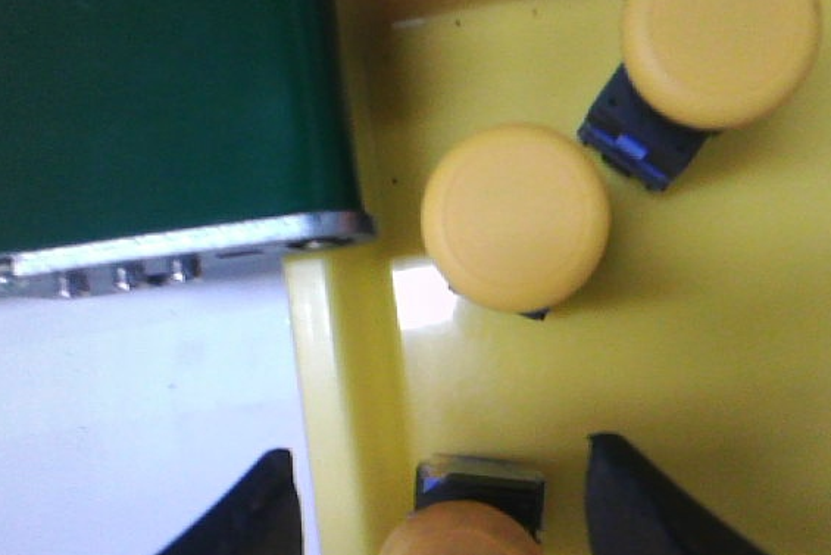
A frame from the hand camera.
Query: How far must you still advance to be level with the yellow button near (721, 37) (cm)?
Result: 5.7 cm.
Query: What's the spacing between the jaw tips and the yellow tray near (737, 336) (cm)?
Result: 13.4 cm.
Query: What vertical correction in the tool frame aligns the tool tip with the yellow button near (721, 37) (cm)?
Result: Up by 6.9 cm.
